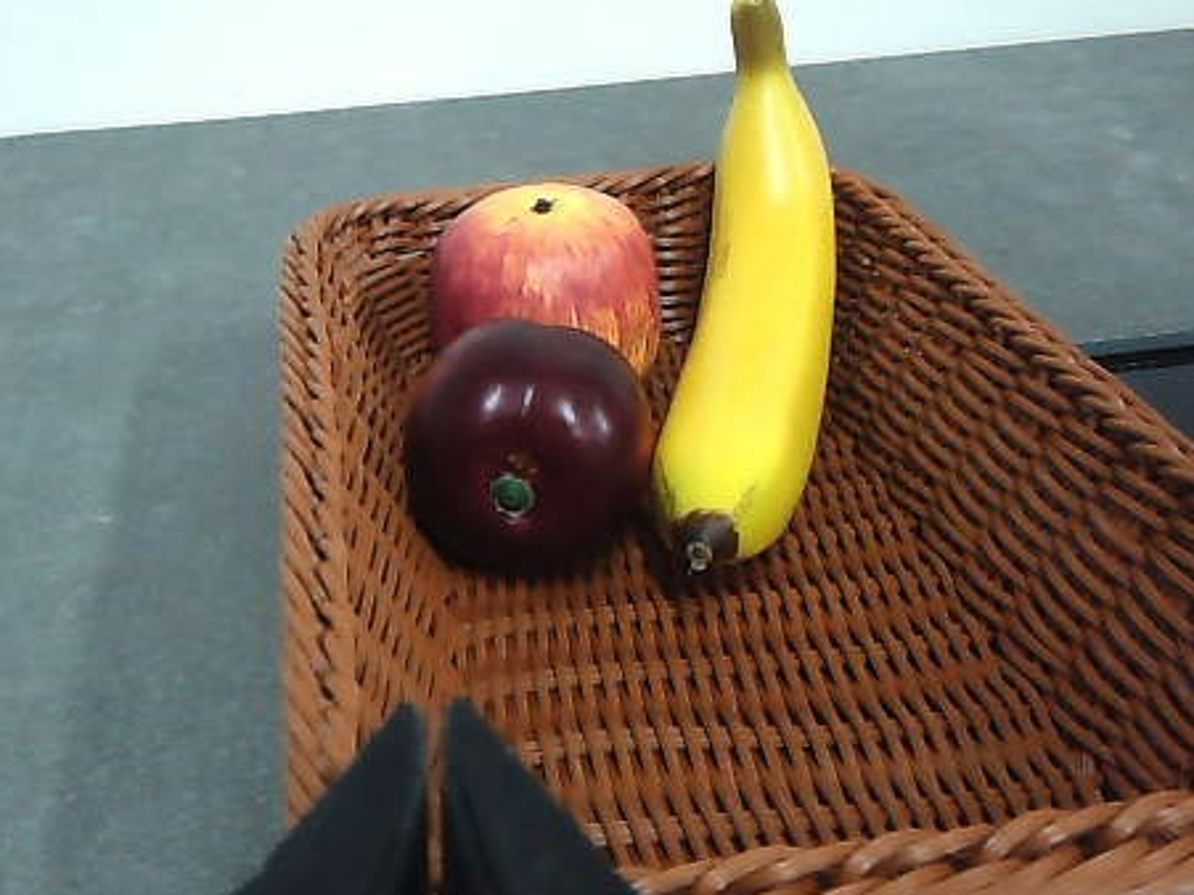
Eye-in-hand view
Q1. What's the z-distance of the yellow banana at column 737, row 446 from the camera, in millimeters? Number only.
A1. 296

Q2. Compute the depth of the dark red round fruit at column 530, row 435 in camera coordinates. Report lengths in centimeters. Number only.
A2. 28.8

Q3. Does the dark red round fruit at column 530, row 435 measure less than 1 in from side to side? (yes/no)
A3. no

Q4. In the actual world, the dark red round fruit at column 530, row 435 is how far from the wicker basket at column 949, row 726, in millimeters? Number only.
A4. 114

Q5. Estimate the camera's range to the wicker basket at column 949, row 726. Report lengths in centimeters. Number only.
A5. 26.8

